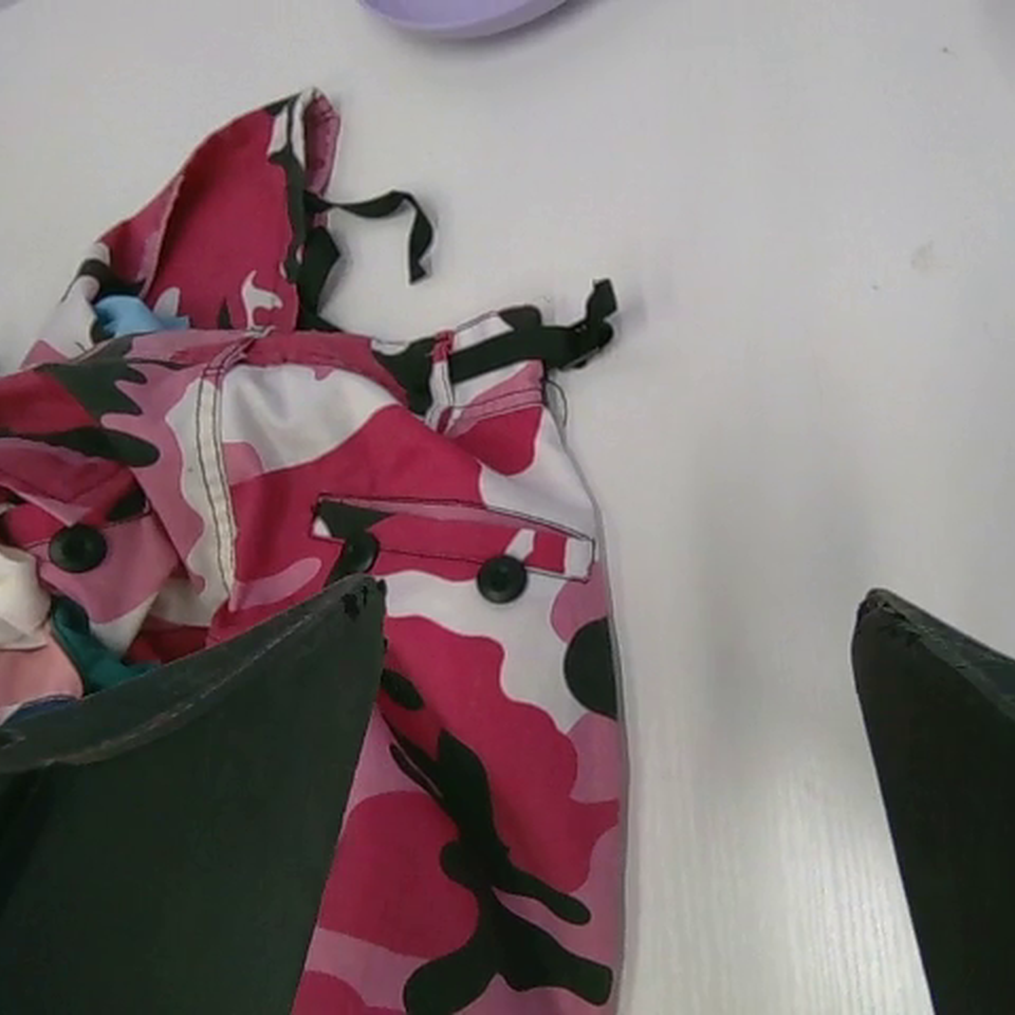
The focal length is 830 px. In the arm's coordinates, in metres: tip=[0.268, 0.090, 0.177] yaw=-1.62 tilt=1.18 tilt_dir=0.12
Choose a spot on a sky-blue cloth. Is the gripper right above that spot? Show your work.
Sky-blue cloth: at (130, 318)
Where the gripper would land: (799, 671)
Gap right in the picture ≈ -0.310 m
Gap up in the picture ≈ 0.174 m
Picture right, in the arm's axes = (cos(yaw), sin(yaw)) = (cos(-1.62), sin(-1.62)) = (-0.049, -0.999)
Picture up, in the arm's axes = (-sin(yaw), cos(yaw)) = (0.999, -0.049)
Move = gap right * picture right + gap up * picture up = -0.310 * (-0.049, -0.999) + 0.174 * (0.999, -0.049) = (0.189, 0.301) m
Goal = tip + move = (0.268, 0.090) + (0.189, 0.301) = (0.457, 0.391) m
Length of the move = sqrt(0.189^2 + 0.301^2) = 0.355 m
Lined up (within 0.02 m)? 0.355 >= 0.02, so no
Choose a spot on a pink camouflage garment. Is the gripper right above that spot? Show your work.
Pink camouflage garment: at (436, 529)
Where the gripper would land: (799, 671)
Gap right in the picture ≈ -0.133 m
Gap up in the picture ≈ 0.056 m
Picture right, in the arm's axes = (cos(yaw), sin(yaw)) = (cos(-1.62), sin(-1.62)) = (-0.049, -0.999)
Picture up, in the arm's axes = (-sin(yaw), cos(yaw)) = (0.999, -0.049)
Move = gap right * picture right + gap up * picture up = -0.133 * (-0.049, -0.999) + 0.056 * (0.999, -0.049) = (0.062, 0.130) m
Goal = tip + move = (0.268, 0.090) + (0.062, 0.130) = (0.330, 0.220) m
Length of the move = sqrt(0.062^2 + 0.130^2) = 0.144 m
Lined up (within 0.02 m)? 0.144 >= 0.02, so no
